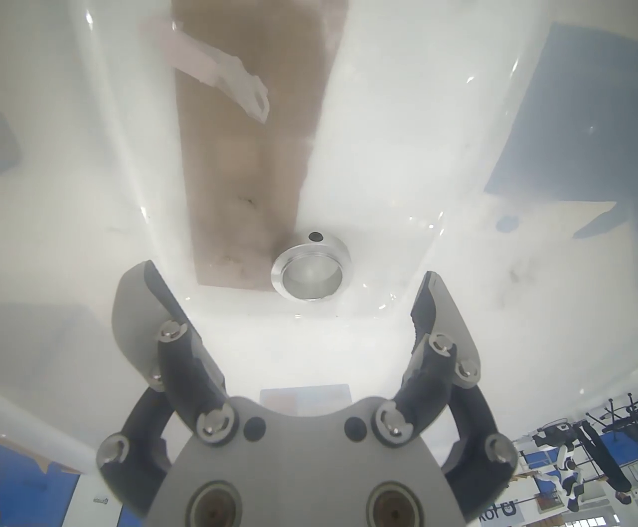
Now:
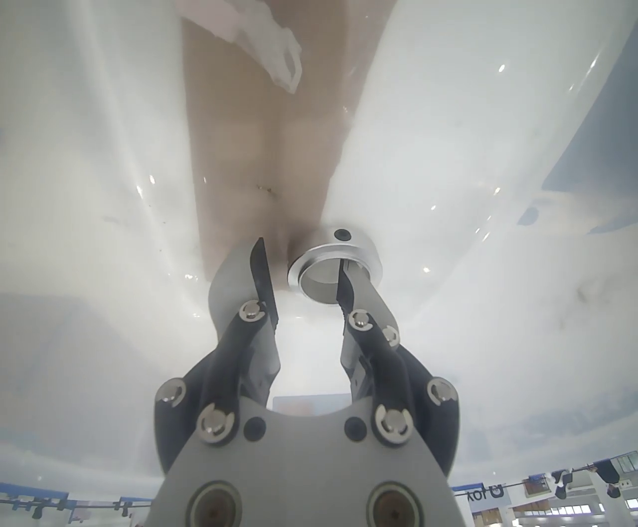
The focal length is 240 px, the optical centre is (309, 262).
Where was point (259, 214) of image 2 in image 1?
[243, 221]
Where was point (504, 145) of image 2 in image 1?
[441, 157]
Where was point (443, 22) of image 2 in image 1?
[378, 64]
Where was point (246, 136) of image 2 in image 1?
[229, 157]
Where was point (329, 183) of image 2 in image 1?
[300, 193]
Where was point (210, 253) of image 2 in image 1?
[201, 257]
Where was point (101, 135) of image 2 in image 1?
[108, 158]
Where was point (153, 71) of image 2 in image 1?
[152, 107]
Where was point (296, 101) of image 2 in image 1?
[267, 129]
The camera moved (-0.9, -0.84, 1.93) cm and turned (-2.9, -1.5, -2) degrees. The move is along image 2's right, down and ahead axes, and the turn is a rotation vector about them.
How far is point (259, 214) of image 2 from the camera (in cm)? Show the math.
Same point in image 1: (243, 221)
Lens distortion: small
Without the rotation = (243, 221) rotated by (2.9, 1.5, 2) degrees = (251, 207)
Disparity in x = 251 - 259 = -8 px, too small to triangulate
Depth ≈ 11.6 cm
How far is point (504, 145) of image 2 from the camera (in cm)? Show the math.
Same point in image 1: (441, 157)
Lens distortion: too large to triangulate
Depth ≈ 9.4 cm
